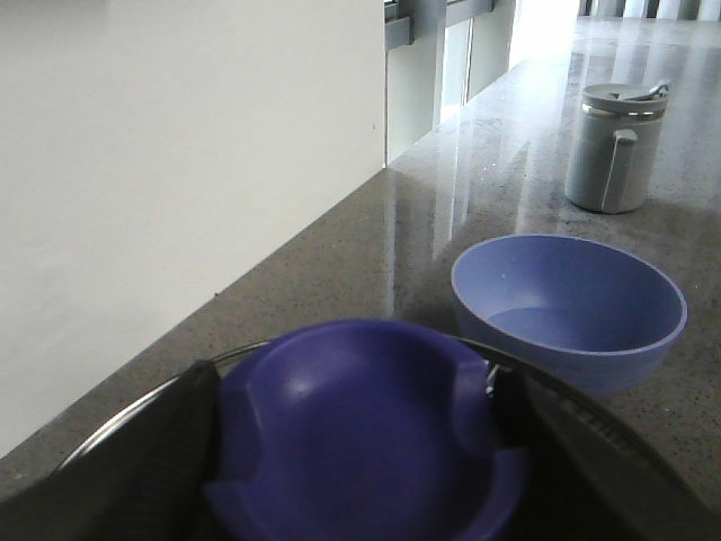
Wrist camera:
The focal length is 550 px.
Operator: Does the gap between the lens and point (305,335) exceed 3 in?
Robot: Yep
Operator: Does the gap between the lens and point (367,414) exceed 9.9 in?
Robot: Nope
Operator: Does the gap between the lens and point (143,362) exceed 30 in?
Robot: Nope
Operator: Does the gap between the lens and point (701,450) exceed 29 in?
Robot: Nope
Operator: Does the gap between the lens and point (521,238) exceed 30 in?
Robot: Nope
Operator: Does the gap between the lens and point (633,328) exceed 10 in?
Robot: Yep
